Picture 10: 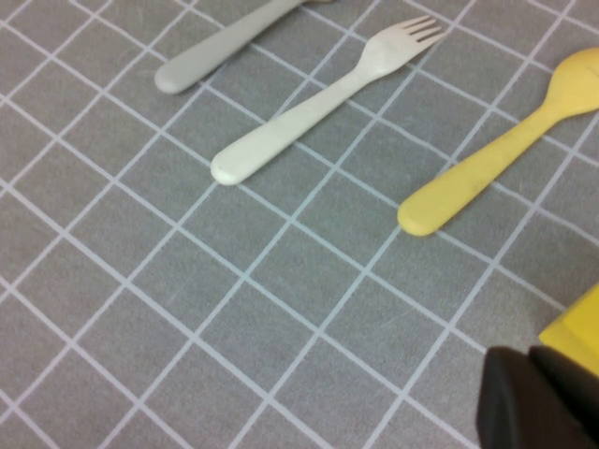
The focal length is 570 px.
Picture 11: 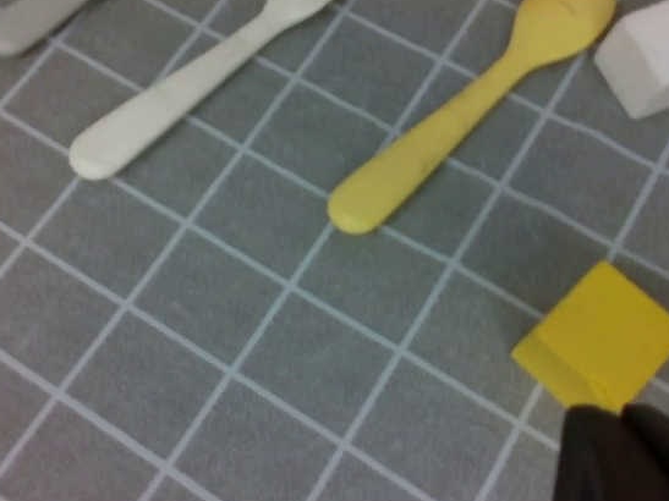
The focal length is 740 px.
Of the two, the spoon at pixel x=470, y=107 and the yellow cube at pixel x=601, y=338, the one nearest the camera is the yellow cube.
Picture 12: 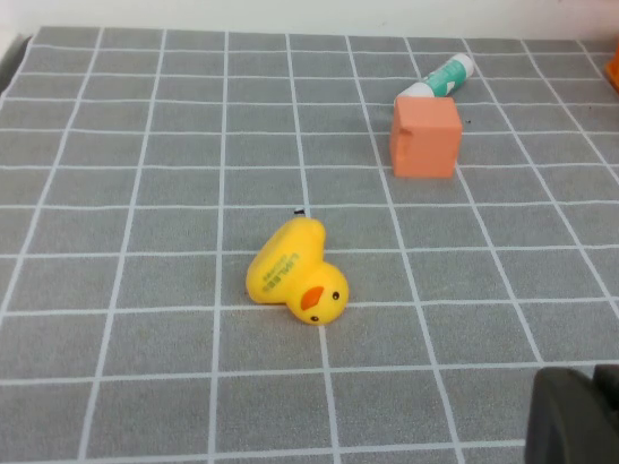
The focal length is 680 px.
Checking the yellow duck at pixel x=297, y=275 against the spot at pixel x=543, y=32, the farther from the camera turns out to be the spot at pixel x=543, y=32.
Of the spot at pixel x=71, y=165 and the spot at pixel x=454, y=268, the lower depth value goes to the spot at pixel x=454, y=268.
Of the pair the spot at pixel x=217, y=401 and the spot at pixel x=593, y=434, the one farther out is the spot at pixel x=217, y=401.
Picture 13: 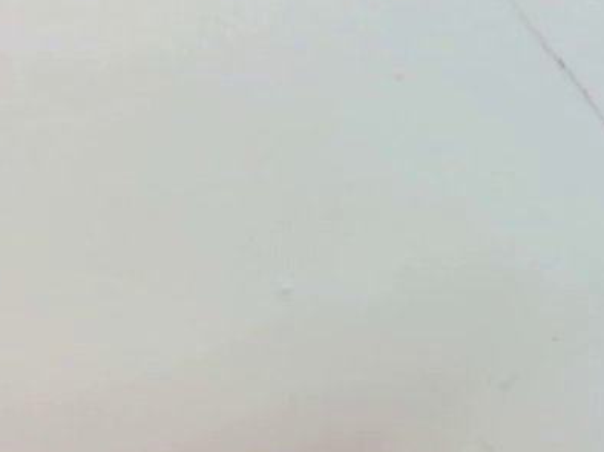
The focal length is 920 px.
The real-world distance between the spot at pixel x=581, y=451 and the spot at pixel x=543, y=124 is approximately fifteen centimetres.
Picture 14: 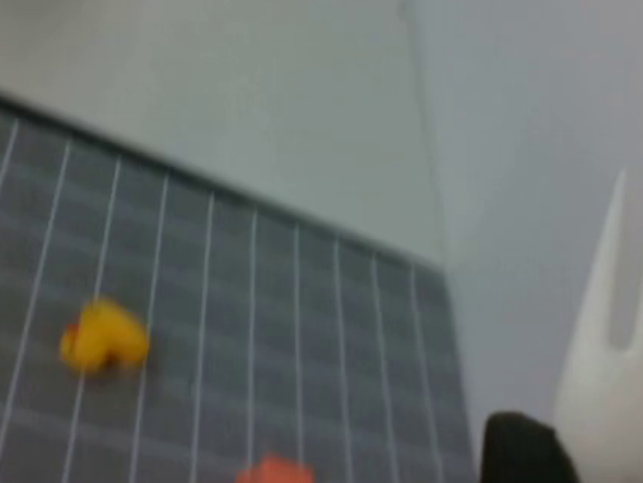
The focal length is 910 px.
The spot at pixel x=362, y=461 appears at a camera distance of sixty-three centimetres.
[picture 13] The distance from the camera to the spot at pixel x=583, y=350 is thirty-five centimetres.
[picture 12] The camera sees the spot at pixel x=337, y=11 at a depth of fifty-seven centimetres.
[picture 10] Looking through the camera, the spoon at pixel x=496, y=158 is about twenty-nine centimetres away.
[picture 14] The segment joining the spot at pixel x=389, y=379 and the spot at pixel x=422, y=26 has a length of forty-seven centimetres.
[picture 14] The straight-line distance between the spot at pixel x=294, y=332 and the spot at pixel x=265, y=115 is twenty-three centimetres.
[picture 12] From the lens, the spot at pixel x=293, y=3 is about fifty-six centimetres away.
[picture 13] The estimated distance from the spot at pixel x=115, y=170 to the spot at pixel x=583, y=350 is twenty-one centimetres.
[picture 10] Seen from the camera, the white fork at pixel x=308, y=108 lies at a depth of thirty-two centimetres.
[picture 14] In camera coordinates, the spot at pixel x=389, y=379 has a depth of sixty-nine centimetres.
